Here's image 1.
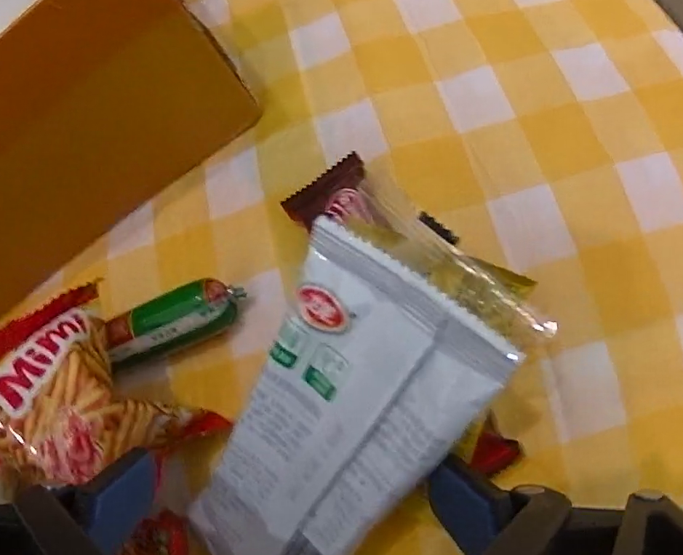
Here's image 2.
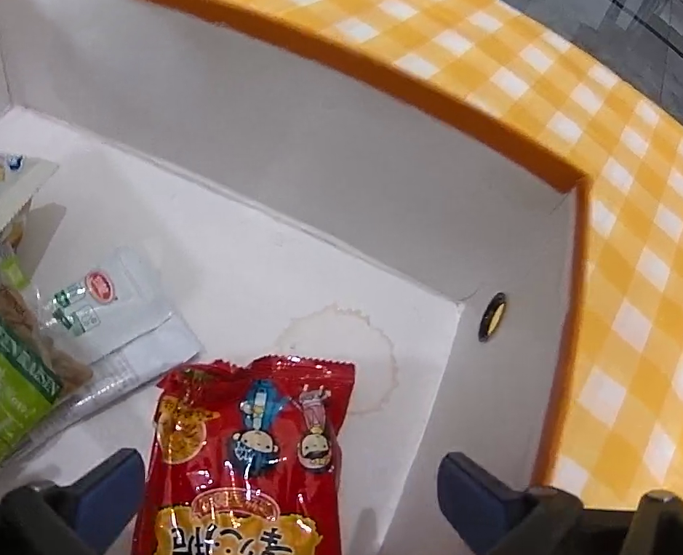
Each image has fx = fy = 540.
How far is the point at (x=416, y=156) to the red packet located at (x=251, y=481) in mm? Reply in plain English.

Around 140 mm.

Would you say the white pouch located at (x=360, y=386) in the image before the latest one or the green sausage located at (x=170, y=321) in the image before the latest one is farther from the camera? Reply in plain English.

Probably the green sausage.

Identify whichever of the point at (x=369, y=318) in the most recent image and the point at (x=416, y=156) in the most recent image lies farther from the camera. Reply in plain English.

It would be the point at (x=369, y=318) in the most recent image.

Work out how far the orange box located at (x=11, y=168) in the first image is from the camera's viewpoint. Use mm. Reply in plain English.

Maybe 185 mm.

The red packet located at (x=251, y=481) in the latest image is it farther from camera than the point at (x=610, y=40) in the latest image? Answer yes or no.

no

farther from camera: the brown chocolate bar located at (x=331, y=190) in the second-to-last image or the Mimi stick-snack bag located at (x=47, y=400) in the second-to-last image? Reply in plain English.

The brown chocolate bar.

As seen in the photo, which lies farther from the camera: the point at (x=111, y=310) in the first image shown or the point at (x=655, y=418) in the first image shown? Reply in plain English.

The point at (x=111, y=310) in the first image shown is further.

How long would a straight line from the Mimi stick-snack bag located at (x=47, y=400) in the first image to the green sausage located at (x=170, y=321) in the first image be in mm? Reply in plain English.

About 58 mm.

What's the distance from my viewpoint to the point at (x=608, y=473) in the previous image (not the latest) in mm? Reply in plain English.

Somewhere near 161 mm.

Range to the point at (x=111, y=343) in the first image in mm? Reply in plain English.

I'd estimate 205 mm.

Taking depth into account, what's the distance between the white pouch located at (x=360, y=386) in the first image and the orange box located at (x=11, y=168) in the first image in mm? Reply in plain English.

About 160 mm, straight-line.

